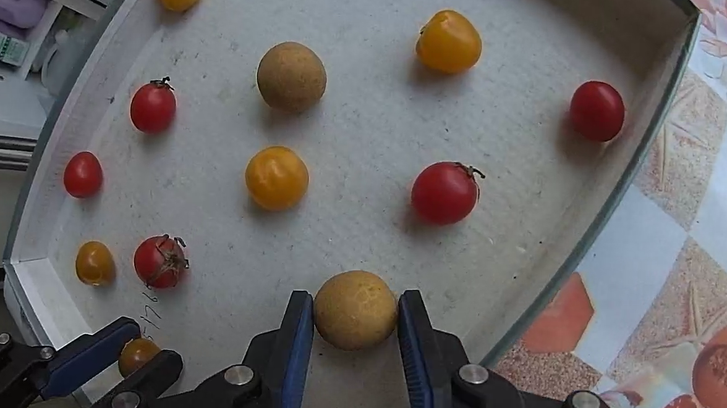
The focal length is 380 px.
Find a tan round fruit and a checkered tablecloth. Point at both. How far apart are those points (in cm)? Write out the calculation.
Tan round fruit: pixel (355, 310), depth ≈ 11.0 cm
Checkered tablecloth: pixel (672, 219), depth ≈ 10.5 cm
Gap in the image plane ≈ 12.2 cm
Depth gap = 11.0 - 10.5 = 0.5 cm
Distance = √(gap in the image plane² + depth gap²) = √(12.2² + 0.5²) = 12.2 cm
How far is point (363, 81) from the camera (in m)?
0.132
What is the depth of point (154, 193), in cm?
15.5
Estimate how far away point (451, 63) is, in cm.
11.4
